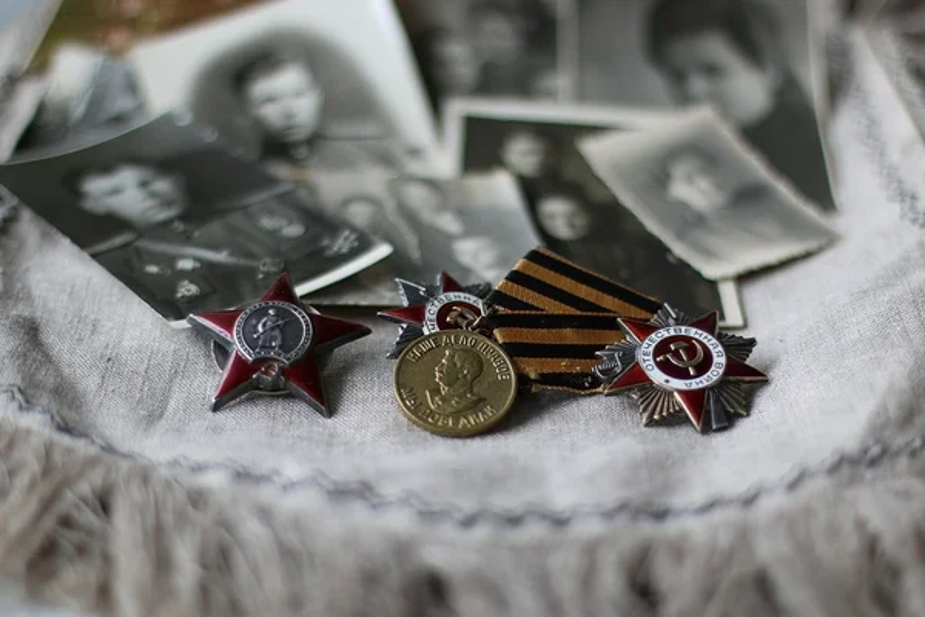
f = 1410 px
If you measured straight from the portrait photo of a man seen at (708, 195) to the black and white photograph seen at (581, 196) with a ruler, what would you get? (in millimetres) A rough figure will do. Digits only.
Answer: 40
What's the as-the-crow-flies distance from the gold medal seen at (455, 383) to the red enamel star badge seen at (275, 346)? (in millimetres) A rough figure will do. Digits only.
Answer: 48
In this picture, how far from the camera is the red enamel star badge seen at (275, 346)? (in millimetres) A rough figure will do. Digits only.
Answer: 366
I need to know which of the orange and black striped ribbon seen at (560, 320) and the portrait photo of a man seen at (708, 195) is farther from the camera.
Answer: portrait photo of a man
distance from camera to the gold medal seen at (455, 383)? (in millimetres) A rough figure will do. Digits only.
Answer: 364
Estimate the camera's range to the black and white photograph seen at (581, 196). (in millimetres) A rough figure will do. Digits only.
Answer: 449
